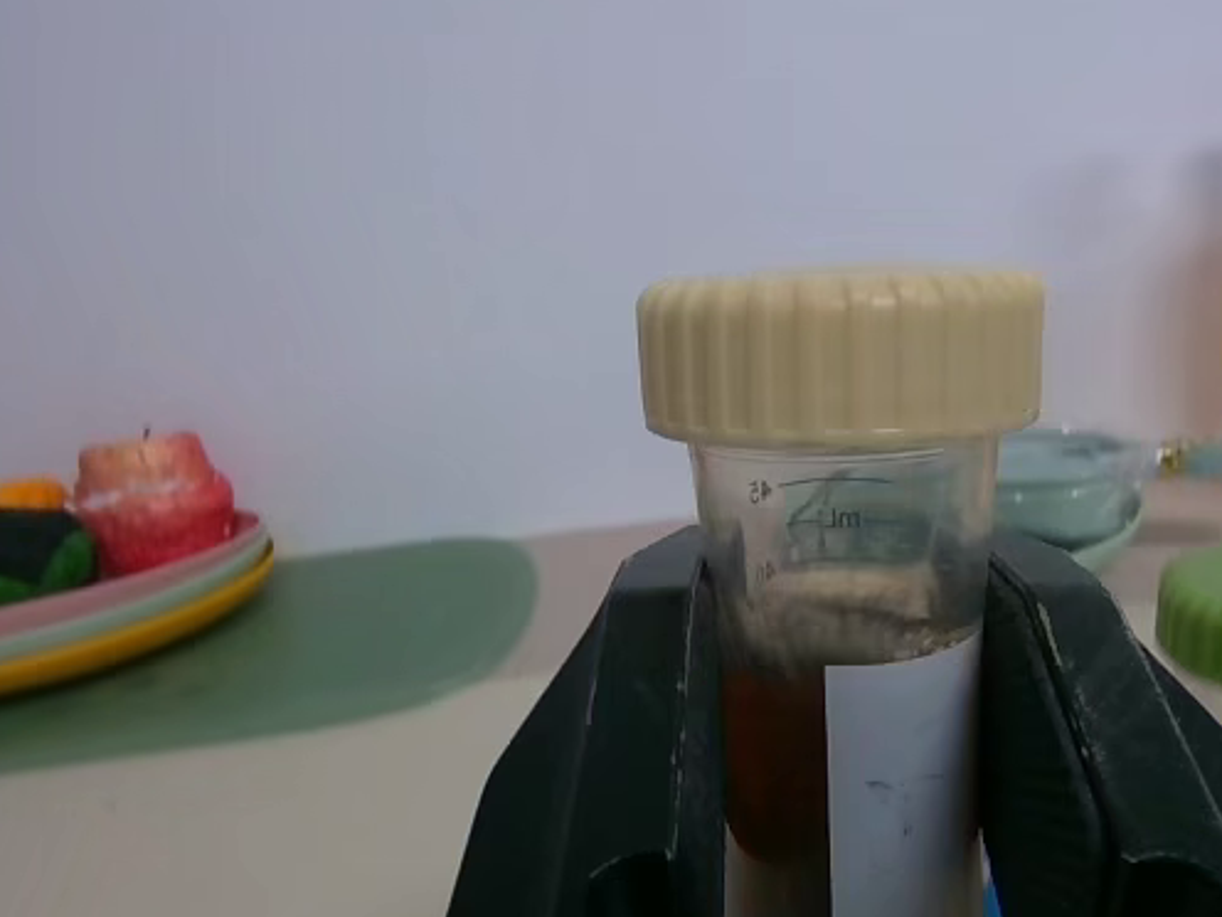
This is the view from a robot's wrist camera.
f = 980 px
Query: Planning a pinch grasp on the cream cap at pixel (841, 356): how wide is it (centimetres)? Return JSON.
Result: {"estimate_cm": 1.3}
